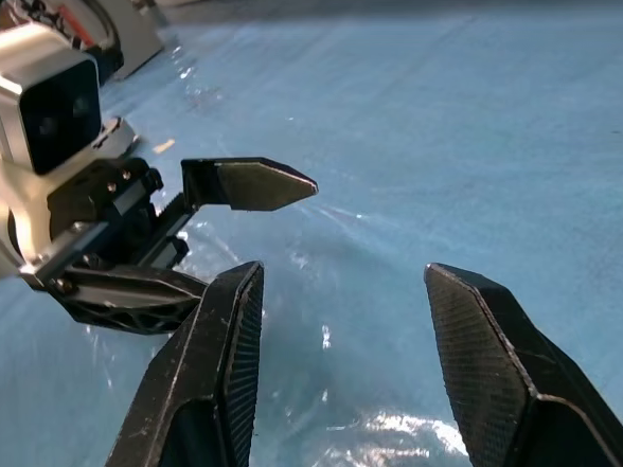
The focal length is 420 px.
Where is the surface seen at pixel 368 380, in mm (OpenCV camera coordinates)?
(24, 62, 176)

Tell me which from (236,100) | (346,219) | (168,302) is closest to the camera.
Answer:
(168,302)

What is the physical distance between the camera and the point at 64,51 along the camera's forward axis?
6.20 inches

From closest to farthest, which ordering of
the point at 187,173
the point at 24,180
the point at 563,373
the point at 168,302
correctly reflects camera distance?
the point at 563,373
the point at 168,302
the point at 24,180
the point at 187,173

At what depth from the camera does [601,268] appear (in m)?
0.17

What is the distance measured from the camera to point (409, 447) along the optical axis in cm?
15.3

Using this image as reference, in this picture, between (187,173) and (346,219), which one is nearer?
(187,173)

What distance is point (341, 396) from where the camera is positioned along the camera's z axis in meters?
0.18

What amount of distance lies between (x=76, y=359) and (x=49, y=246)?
0.14m

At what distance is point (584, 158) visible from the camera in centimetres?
21.2

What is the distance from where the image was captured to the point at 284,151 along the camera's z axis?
0.34 meters

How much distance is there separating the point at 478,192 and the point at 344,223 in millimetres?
75

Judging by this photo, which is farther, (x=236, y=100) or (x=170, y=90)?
(x=170, y=90)

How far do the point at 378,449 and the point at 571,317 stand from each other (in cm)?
8.9

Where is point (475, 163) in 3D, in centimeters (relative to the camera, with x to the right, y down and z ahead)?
(9.3, -4.0, 24.1)

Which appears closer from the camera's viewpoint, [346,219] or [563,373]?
[563,373]

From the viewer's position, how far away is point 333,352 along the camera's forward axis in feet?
0.63

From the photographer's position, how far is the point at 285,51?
19.68 inches

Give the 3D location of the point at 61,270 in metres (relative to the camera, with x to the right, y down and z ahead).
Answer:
(-0.091, 0.014, 0.148)

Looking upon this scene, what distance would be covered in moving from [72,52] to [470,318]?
17.1 centimetres

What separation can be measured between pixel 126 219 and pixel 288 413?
0.11 meters

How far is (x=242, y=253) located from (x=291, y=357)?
0.294 ft

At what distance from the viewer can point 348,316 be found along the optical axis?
0.20 metres
